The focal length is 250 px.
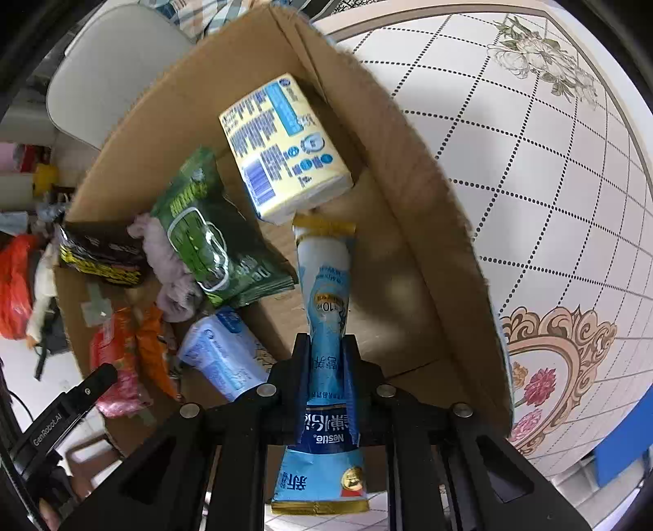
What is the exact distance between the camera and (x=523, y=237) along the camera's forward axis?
0.513ft

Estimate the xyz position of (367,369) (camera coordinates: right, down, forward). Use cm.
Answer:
(1.7, 3.7, 9.5)

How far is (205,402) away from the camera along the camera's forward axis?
0.237m

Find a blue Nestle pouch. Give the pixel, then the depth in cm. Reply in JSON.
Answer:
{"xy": [326, 286], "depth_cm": 12.8}

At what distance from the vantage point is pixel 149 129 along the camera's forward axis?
0.396ft

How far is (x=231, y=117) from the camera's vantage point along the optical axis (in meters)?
0.141

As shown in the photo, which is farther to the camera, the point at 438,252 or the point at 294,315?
the point at 294,315

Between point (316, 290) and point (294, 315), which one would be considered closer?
point (316, 290)

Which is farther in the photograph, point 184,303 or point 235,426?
point 184,303

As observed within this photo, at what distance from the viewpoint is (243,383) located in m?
0.166

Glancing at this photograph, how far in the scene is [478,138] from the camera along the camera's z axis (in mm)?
153

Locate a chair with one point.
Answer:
[106,69]

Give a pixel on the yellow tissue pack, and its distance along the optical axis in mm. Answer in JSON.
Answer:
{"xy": [282, 150], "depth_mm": 135}

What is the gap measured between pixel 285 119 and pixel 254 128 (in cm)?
2.1

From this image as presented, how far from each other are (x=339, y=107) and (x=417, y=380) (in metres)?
0.195

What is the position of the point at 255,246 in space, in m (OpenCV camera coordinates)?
(-0.051, -0.023, 0.181)

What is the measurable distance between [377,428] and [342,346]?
53 mm

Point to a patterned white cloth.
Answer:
(530, 163)

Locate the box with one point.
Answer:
[429, 244]

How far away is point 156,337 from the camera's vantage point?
0.182m

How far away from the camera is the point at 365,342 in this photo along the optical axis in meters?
0.186

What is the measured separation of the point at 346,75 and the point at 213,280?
0.150 metres
